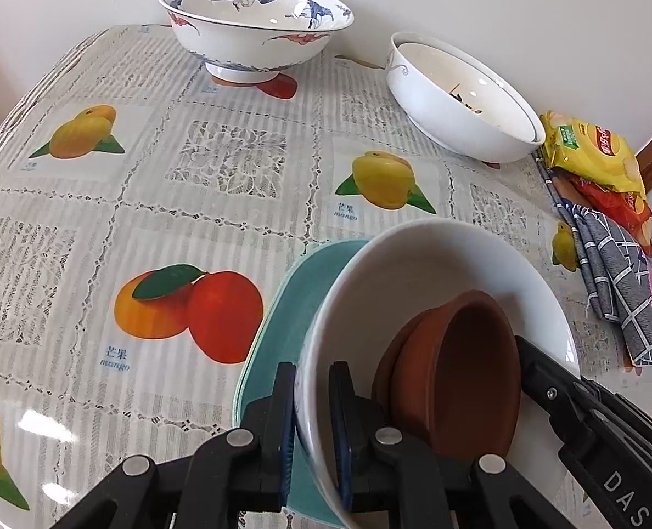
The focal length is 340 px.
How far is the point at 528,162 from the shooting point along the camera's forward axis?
0.39 meters

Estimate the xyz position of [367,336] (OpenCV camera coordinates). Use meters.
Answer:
(0.015, 0.026, 0.118)

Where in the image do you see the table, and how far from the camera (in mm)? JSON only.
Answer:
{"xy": [97, 213], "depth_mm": 178}

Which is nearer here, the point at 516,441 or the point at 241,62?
the point at 516,441

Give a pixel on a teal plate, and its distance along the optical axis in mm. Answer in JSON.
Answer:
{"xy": [295, 301], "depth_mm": 159}

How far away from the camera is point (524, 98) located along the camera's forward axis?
0.42 m

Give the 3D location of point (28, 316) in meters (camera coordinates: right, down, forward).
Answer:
(-0.169, 0.026, 0.135)

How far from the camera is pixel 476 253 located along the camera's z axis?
126mm

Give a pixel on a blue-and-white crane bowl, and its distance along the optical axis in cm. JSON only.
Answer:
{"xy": [257, 27], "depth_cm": 19.6}

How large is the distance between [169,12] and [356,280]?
0.26 m

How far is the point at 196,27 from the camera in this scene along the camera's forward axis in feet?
0.65

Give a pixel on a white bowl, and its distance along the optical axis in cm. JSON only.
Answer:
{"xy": [426, 268], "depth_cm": 12.5}

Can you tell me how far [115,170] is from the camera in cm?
19.6

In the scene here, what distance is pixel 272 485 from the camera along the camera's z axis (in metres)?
0.06

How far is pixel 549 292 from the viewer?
0.12m

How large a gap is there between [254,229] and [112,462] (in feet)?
0.52

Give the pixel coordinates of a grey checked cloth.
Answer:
(629, 290)

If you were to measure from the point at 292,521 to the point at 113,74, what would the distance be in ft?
1.28

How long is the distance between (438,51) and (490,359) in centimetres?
38.5

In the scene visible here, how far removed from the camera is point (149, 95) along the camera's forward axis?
0.790ft

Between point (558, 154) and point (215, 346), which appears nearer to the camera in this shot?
point (215, 346)

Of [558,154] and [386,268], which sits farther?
[558,154]
